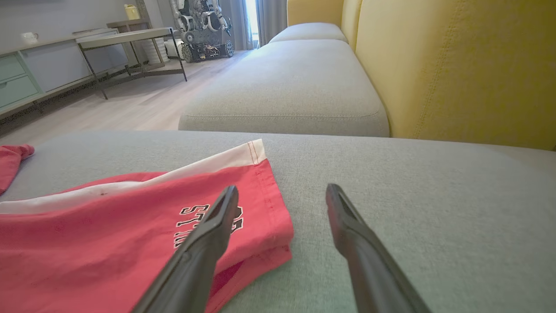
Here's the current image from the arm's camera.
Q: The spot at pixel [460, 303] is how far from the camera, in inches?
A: Estimated at 5.3 in.
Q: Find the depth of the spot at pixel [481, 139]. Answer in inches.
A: 16.8 in, roughly.
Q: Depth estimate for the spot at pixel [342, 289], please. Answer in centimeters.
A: Somewhere near 14.8 cm.
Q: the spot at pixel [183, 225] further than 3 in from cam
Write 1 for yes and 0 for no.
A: 1
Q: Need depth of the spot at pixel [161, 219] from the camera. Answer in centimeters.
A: Maybe 19.9 cm.
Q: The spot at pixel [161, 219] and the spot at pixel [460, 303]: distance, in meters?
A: 0.246 m or so.
